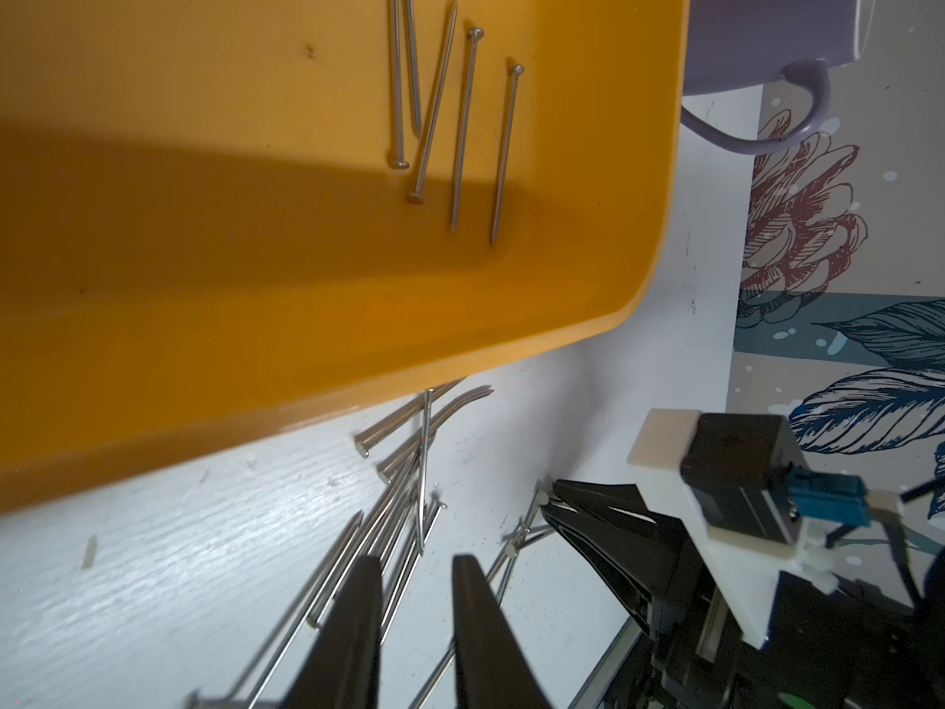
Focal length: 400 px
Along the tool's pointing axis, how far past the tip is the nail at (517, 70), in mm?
Still 147 millimeters.
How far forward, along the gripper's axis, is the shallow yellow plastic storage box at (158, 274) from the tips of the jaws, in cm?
Approx. 3.7 centimeters.
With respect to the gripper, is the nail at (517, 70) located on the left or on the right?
Right!
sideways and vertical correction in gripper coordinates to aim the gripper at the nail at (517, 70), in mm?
The sideways and vertical offset from the gripper's axis to the nail at (517, 70) is 42 millimeters to the right and 111 millimeters up.
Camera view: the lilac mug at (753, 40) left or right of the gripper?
Right, as far as I can tell.
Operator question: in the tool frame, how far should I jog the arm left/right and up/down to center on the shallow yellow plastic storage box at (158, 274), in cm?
You'd move 6.8 centimeters to the left and 5.7 centimeters up.
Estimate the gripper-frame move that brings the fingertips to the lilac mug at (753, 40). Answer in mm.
The fingertips will meet the lilac mug at (753, 40) after a gripper-frame move of 167 millimeters to the right, 126 millimeters up and 180 millimeters forward.
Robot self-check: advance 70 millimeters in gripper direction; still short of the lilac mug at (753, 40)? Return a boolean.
true
